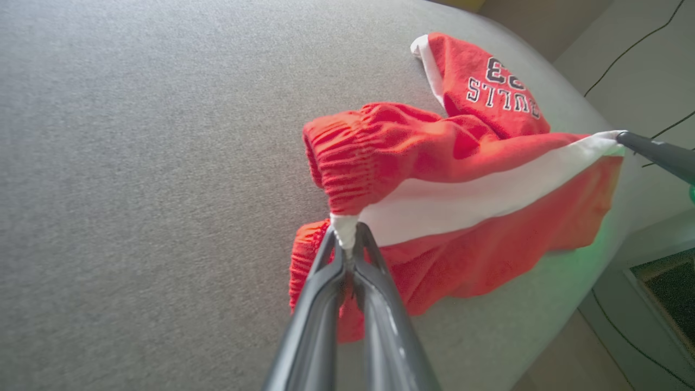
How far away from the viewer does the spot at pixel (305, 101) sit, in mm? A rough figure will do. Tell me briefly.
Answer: Approximately 189 millimetres.
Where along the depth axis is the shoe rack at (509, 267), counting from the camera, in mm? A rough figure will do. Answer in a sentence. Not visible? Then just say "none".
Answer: none
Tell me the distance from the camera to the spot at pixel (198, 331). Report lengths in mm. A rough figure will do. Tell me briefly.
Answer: 109 millimetres.
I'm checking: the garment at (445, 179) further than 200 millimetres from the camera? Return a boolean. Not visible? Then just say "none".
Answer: false
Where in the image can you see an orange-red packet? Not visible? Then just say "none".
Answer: none
